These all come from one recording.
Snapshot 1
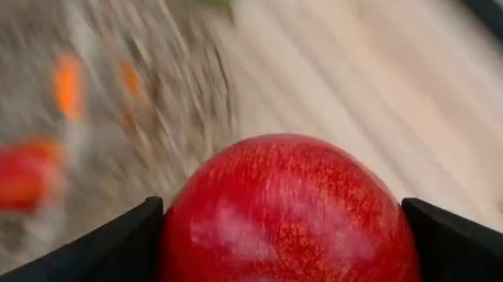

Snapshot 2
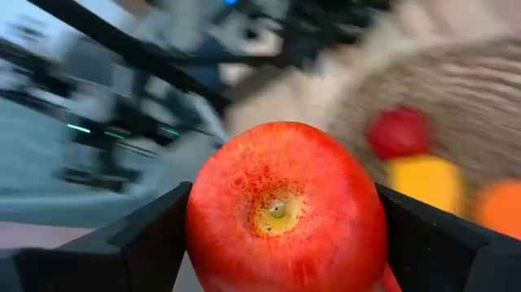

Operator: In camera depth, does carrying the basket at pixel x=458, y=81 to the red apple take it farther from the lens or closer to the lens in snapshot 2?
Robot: Closer.
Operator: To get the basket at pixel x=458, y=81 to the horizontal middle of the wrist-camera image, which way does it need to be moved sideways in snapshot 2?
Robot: Left.
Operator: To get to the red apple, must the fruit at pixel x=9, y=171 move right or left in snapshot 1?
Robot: Right.
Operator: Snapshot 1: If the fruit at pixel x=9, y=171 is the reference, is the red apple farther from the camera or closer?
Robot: Closer.
